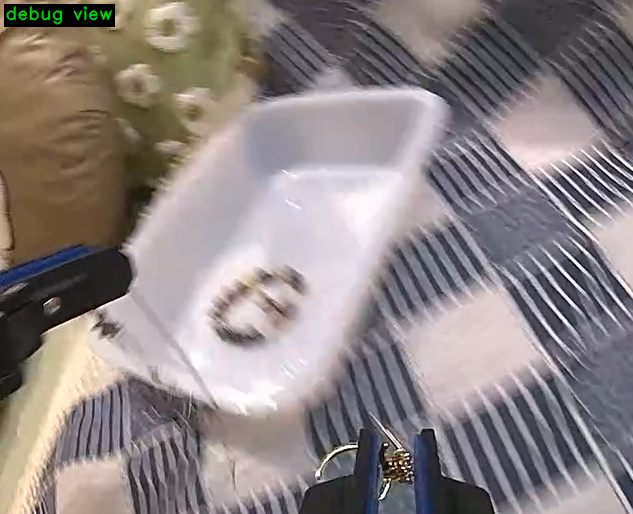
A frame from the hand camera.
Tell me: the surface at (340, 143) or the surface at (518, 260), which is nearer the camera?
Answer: the surface at (518, 260)
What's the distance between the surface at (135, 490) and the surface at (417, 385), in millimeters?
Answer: 219 mm
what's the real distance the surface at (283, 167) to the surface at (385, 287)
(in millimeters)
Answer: 196 mm
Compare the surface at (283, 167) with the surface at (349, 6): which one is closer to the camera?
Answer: the surface at (349, 6)
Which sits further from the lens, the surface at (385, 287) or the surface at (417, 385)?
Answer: the surface at (385, 287)
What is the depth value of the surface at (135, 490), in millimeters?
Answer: 316 mm
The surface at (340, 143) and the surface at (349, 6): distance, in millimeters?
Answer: 129 mm
